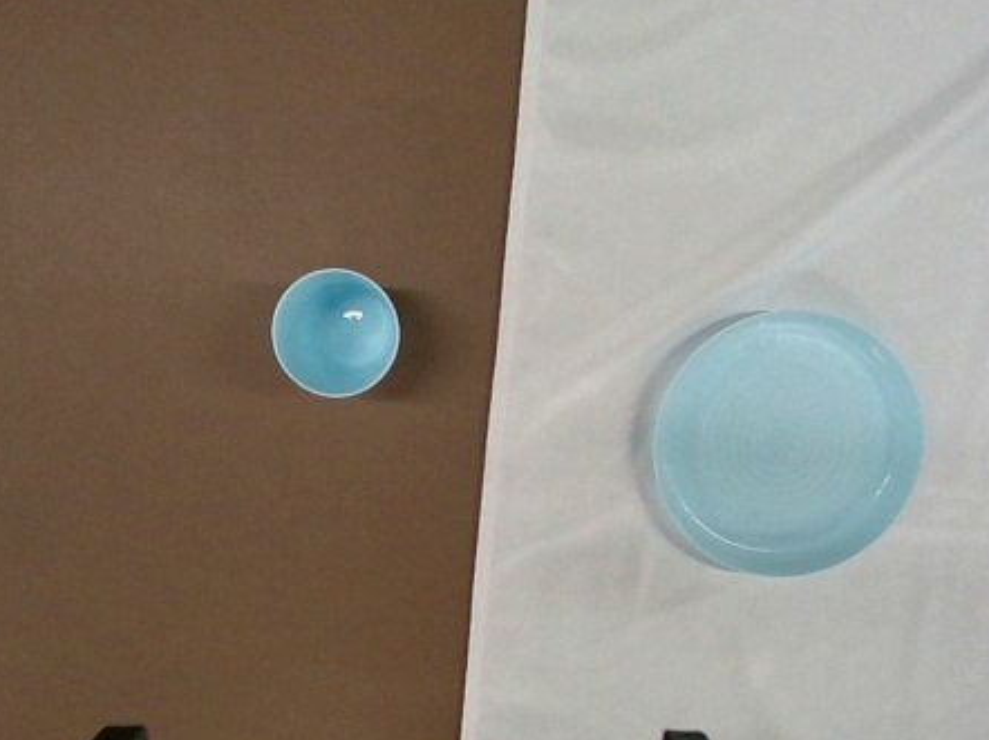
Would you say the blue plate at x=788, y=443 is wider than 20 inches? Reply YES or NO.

NO

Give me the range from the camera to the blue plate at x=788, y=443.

23.6 inches

